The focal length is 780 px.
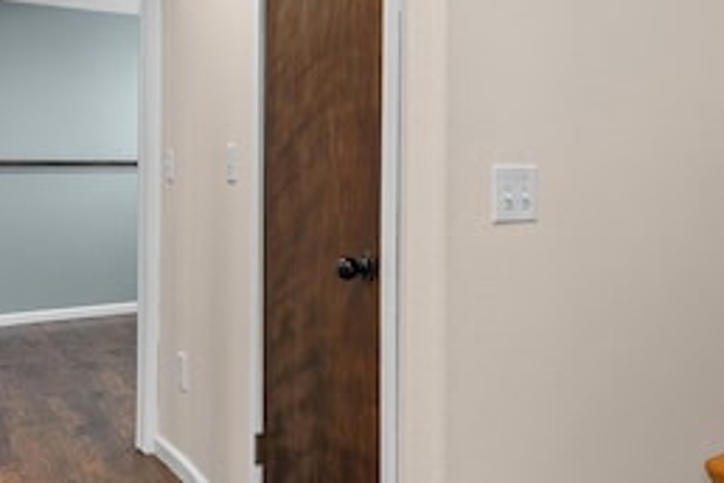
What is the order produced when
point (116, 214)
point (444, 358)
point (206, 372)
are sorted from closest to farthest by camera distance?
point (444, 358) → point (206, 372) → point (116, 214)

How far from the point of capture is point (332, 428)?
74.8 inches

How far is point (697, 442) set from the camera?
1.82m

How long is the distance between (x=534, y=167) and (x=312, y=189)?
0.63 meters

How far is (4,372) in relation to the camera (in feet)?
15.1

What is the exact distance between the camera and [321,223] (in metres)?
1.91

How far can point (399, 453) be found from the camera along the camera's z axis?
5.24 feet

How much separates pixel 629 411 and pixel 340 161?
86 cm

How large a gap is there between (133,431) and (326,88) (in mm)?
2218

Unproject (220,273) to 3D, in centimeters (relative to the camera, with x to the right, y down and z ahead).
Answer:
(-43, 9, 261)

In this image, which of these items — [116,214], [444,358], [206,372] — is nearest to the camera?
[444,358]

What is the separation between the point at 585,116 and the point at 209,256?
1.51m

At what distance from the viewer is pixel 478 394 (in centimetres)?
151

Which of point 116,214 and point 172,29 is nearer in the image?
point 172,29

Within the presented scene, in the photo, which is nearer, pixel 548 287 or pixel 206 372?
pixel 548 287

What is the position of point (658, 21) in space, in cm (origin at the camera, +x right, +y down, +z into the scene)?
(67, -50, 164)

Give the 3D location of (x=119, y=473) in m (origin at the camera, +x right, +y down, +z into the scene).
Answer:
(-0.85, 0.82, 3.11)

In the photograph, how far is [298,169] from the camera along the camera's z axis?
2021 millimetres

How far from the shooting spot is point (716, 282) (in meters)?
1.81

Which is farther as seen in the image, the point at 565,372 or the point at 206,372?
the point at 206,372

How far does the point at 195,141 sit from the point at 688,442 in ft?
6.13

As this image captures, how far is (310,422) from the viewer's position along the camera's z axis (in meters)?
2.02

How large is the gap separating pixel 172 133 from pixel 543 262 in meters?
1.88
